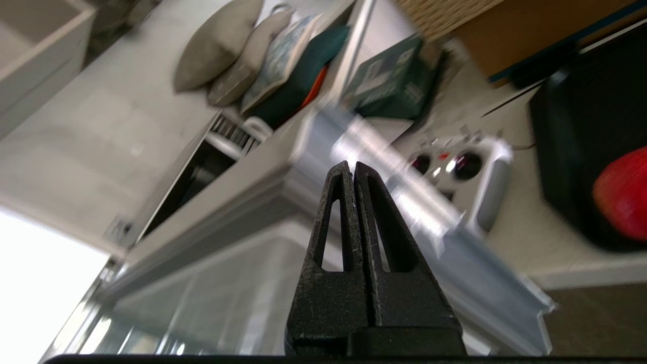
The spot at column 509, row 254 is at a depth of 15.0 inches.
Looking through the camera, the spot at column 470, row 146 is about 17.7 inches away.
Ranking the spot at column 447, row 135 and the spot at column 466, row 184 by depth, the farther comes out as the spot at column 447, row 135.
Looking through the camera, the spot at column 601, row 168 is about 13.9 inches away.
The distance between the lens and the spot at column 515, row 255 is 14.7 inches.
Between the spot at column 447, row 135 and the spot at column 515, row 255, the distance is 10.8 inches.
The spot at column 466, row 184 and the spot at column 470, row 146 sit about 2.3 inches from each other.
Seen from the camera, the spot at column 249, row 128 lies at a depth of 48.1 inches.
